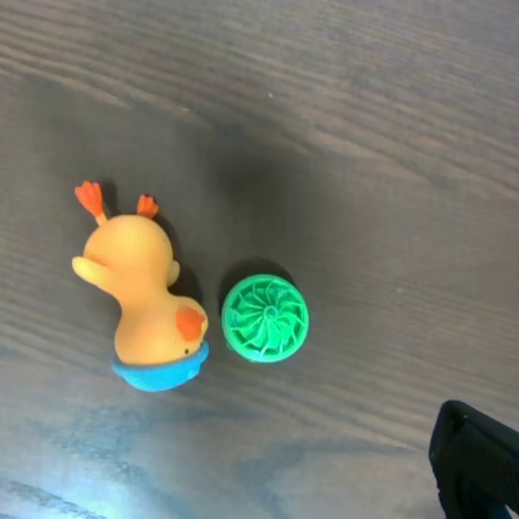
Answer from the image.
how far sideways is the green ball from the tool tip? Maybe 36 millimeters right.
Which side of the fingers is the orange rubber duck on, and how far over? Best guess: 41 millimeters left.
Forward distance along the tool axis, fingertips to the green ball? 161 millimeters along the approach axis.
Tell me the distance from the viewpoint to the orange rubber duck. Estimated at 257 millimeters.
